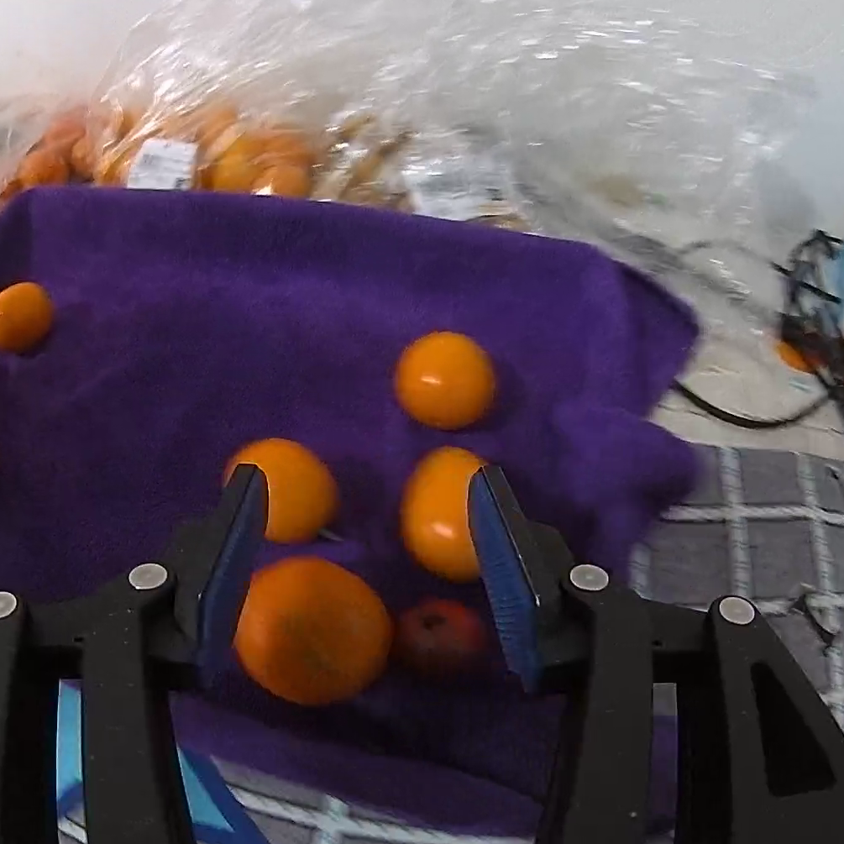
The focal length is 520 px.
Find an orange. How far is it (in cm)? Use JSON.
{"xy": [285, 490], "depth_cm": 14.7}
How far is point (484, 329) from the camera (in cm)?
21.0
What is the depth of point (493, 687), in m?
0.122
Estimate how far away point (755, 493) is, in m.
0.155
